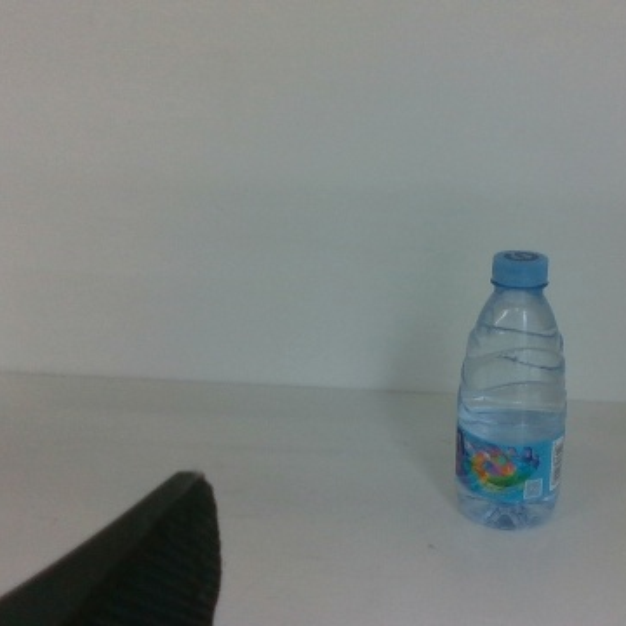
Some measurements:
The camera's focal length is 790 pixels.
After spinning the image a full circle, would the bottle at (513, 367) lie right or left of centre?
right
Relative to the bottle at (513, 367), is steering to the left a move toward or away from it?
away from
